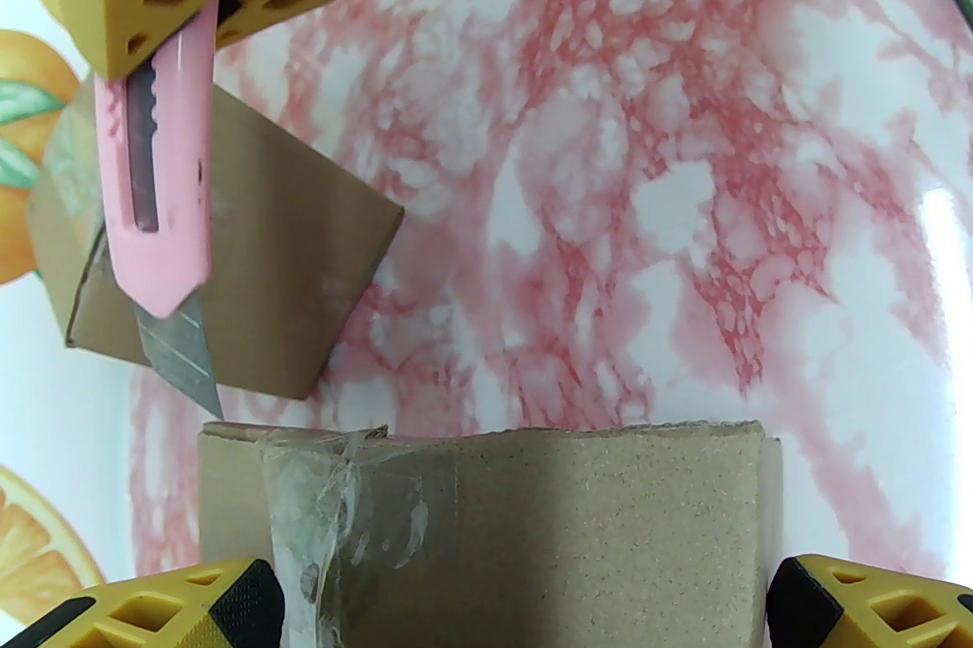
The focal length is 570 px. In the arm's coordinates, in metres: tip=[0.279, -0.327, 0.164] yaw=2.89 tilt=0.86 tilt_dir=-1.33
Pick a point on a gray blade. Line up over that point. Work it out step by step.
Gray blade: pixel (177, 350)
Where the gripper would land: (670, 508)
Error right in the image ≈ -0.055 m
Error up in the image ≈ 0.041 m
Image right, in the arm's axes = (cos(yaw), sin(yaw)) = (cos(2.89), sin(2.89)) = (-0.969, 0.249)
Image up, in the arm's axes = (-sin(yaw), cos(yaw)) = (-0.249, -0.969)
Move = error right × image right + error up × image up = -0.055 × (-0.969, 0.249) + 0.041 × (-0.249, -0.969) = (0.043, -0.053) m
Target = tip + move = (0.279, -0.327) + (0.043, -0.053) = (0.322, -0.380) m
Length of the move = √(0.043² + (-0.053)²) = 0.068 m
Lined up before moving (within 0.02 m)? 0.068 ≥ 0.02, so no
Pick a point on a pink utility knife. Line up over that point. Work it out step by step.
Pink utility knife: pixel (154, 118)
Where the gripper would land: (670, 508)
Error right in the image ≈ -0.034 m
Error up in the image ≈ 0.073 m
Image right, in the arm's axes = (cos(yaw), sin(yaw)) = (cos(2.89), sin(2.89)) = (-0.969, 0.249)
Image up, in the arm's axes = (-sin(yaw), cos(yaw)) = (-0.249, -0.969)
Move = error right × image right + error up × image up = -0.034 × (-0.969, 0.249) + 0.073 × (-0.249, -0.969) = (0.015, -0.079) m
Target = tip + move = (0.279, -0.327) + (0.015, -0.079) = (0.294, -0.406) m
Length of the move = √(0.015² + (-0.079)²) = 0.080 m
Lined up before moving (within 0.02 m)? 0.080 ≥ 0.02, so no
